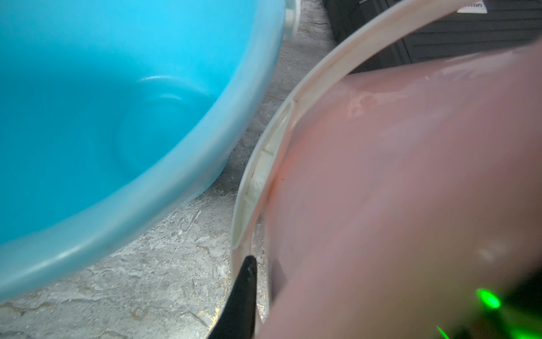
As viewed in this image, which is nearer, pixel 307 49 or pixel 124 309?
pixel 124 309

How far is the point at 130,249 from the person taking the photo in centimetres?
20.0

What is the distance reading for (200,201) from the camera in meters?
0.221

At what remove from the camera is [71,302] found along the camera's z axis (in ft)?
0.600

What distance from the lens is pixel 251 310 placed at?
67mm

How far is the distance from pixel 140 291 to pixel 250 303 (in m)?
0.189

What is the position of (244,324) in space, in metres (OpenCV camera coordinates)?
(-0.008, 0.050, 0.062)

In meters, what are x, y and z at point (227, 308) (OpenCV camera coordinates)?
(-0.014, 0.049, 0.068)

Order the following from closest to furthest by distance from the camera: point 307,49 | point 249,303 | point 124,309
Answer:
point 249,303 < point 124,309 < point 307,49

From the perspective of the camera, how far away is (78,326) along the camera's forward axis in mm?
179

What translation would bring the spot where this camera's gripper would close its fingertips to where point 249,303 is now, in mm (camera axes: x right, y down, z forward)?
(-7, -3, -27)

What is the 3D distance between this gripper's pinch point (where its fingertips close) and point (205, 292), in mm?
147

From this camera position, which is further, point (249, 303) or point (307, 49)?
point (307, 49)

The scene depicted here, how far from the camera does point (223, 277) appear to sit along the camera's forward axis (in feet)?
0.676

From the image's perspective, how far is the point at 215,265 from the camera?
0.681 feet

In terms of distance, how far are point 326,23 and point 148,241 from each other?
1.273ft

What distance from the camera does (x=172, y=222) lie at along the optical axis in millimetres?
211

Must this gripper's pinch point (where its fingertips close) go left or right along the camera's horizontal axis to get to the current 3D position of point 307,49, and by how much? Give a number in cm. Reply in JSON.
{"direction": "right", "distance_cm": 6.2}

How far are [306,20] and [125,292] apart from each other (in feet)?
1.352

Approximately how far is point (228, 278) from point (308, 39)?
0.333m

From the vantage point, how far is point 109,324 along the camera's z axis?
182 millimetres

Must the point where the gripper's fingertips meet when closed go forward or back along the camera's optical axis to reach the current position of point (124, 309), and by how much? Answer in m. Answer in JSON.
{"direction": "forward", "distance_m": 0.091}

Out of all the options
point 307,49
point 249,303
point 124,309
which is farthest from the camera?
point 307,49

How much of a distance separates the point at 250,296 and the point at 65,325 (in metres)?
0.232

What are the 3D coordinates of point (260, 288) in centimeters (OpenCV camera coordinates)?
(-0.8, 13.2, 21.2)

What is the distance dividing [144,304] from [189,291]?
0.043 meters
